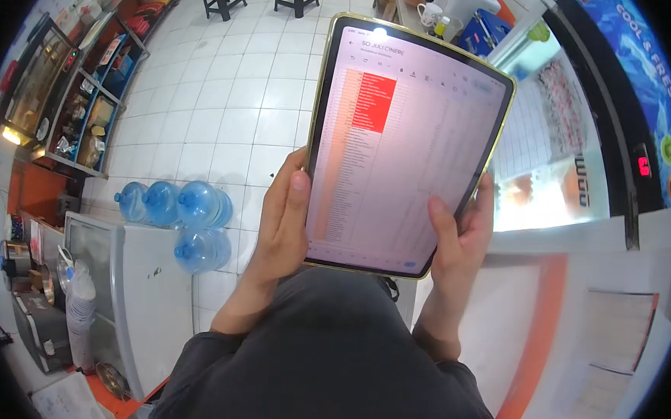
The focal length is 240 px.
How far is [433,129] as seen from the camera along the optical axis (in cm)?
17.9

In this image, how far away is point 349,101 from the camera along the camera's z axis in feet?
0.559

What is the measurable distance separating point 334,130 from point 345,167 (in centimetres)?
3.5

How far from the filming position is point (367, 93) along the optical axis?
0.546ft

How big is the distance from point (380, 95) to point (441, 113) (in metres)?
0.053

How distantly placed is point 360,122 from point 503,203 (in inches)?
19.44

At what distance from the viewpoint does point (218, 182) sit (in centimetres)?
156.0

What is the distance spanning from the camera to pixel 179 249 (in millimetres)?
1008

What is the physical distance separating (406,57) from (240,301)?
33.2 cm

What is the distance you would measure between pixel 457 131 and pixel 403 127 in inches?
1.96

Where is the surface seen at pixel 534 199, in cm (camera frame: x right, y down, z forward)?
(44.7, -2.2, 39.0)

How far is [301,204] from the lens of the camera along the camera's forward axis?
20.7 centimetres

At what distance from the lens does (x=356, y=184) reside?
21.3 cm

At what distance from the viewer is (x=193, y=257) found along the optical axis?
110.8 centimetres

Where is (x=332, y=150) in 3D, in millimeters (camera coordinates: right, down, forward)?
(-3, -50, 196)

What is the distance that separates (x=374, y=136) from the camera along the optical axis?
0.611 ft

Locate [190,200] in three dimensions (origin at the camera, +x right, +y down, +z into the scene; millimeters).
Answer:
(-786, -47, 1111)
